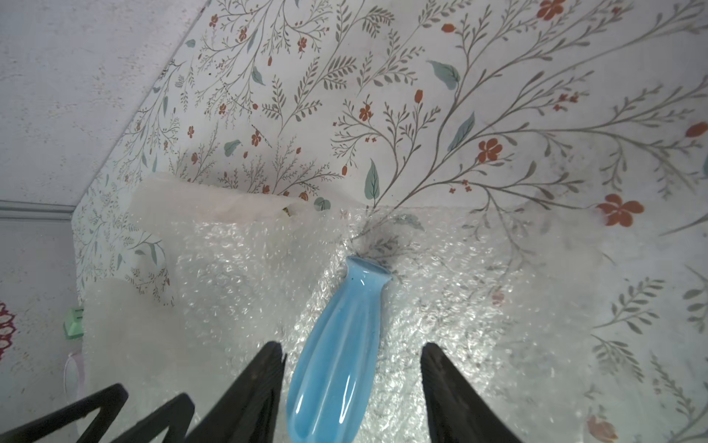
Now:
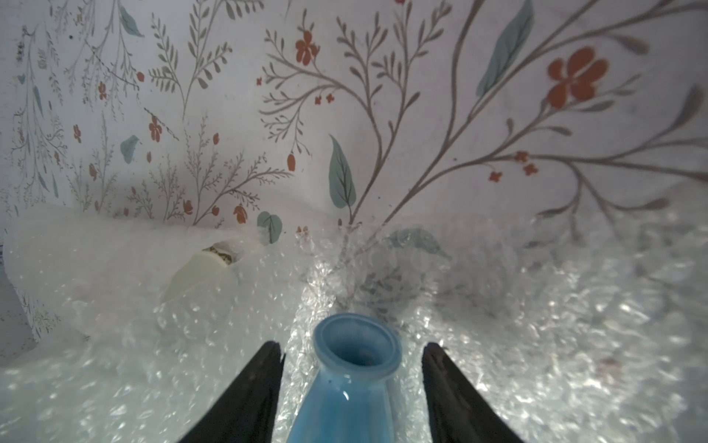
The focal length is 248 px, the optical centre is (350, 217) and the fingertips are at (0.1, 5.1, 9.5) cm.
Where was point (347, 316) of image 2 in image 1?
[364, 257]
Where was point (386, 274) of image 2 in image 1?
[389, 239]
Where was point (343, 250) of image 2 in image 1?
[366, 223]
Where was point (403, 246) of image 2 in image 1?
[401, 223]
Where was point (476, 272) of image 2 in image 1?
[437, 240]
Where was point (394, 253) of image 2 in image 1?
[395, 227]
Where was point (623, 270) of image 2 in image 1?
[505, 242]
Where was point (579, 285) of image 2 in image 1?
[485, 249]
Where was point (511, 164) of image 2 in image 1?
[460, 185]
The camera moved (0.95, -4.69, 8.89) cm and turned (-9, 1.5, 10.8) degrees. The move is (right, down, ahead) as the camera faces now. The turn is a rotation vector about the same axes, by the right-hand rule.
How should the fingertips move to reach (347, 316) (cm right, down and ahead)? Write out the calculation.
Match in image 1: (364, 257)
Lens distortion: small
Corrected for the turn = (364, 257) rotated by (9, -1.5, -10.8) degrees = (361, 215)
Parallax in y = 215 - 316 = -101 px
Pixels from centre = 215 - 217 = -2 px
Depth = (focal length * move down - pixels from centre * move ahead) / parallax = (248 * (-4.69) - (-2) * 8.89) / (-101) = (-1163.12 - (-17.78)) / (-101) = -1145.34 / (-101) = 11.3 cm
Right of the camera ~ -0.2 cm
Down from the camera ~ 4.2 cm
Offset = (right, down, depth) - fingertips = (-0.2, 4.2, 11.3) - (0.1, 5.1, 9.5) = (-0.3, -0.9, 1.8) cm
If I closed now, would that point be between the fingertips? no
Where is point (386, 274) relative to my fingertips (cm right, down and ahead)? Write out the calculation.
Match in image 1: (389, 239)
Lens distortion: small
Corrected for the turn = (389, 239) rotated by (9, -1.5, -10.8) degrees = (382, 193)
Parallax in y = 193 - 274 = -81 px
Pixels from centre = 193 - 217 = -24 px
Depth = (focal length * move down - pixels from centre * move ahead) / parallax = (248 * (-4.69) - (-24) * 8.89) / (-81) = (-1163.12 - (-213.36)) / (-81) = -949.76 / (-81) = 11.7 cm
Right of the camera ~ 1.7 cm
Down from the camera ~ 2.5 cm
Offset = (right, down, depth) - fingertips = (1.7, 2.5, 11.7) - (0.1, 5.1, 9.5) = (1.6, -2.6, 2.2) cm
If I closed now, would that point be between the fingertips? no
